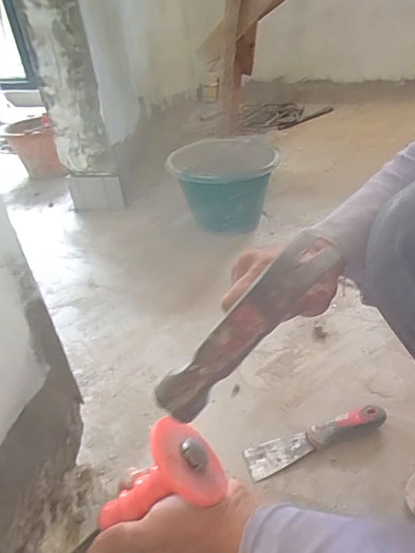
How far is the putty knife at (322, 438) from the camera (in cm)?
58.3
